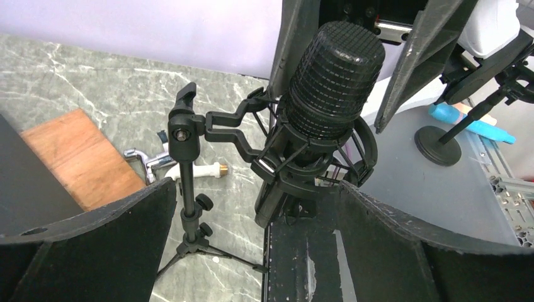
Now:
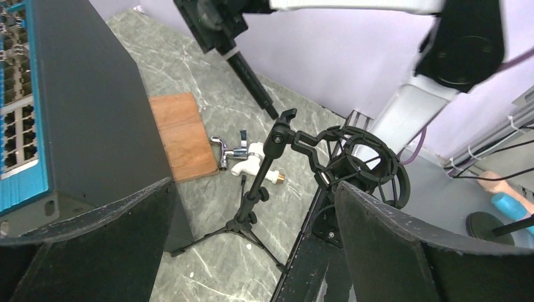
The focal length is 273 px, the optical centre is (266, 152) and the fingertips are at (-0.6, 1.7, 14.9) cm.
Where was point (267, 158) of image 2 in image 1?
[183, 163]
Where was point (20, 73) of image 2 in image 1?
out of view
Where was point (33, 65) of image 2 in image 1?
out of view
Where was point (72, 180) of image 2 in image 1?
out of view
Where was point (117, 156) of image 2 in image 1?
out of view
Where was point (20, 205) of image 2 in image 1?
out of view
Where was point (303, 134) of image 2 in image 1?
[216, 115]
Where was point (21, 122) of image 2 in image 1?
out of view
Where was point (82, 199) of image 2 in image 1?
out of view
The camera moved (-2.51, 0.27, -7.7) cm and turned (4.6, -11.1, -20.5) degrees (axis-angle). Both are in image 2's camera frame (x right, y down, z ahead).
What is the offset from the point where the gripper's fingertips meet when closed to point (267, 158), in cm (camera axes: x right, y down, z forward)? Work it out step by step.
In image 1: (183, 163)
Lens distortion: small
Corrected for the turn = (183, 163) rotated by (-4.6, 11.1, 20.5) degrees = (235, 164)
Parallax in x = 235 - 267 = -32 px
Pixels from centre = 235 - 266 = -31 px
Depth = (focal length * move right - pixels from centre * move ahead) / parallax = (273 * (-2.51) - (-31) * (-7.7)) / (-32) = (-685.23 - 238.7) / (-32) = -923.93 / (-32) = 28.9 cm
Right of the camera = (x - centre x) * depth / focal length = (267 - 266) * 28.9 / 273 = 0.1 cm
Down from the camera = (y - centre y) * depth / focal length = (158 - 152) * 28.9 / 273 = 0.6 cm
From the fingertips = (right, down, depth) - fingertips = (0.1, 0.6, 28.9) - (-0.6, 1.7, 14.9) = (0.7, -1.1, 14.0) cm
Between the fingers? no
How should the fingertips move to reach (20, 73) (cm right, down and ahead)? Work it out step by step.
In image 1: out of view, so can't triangulate
Depth by eye: about 23.7 cm
Right of the camera: about -21.7 cm
Down from the camera: about -7.0 cm
From the fingertips = (right, down, depth) - fingertips = (-21.7, -7.0, 23.7) - (-0.6, 1.7, 14.9) = (-21.1, -8.7, 8.8) cm
Between the fingers? no
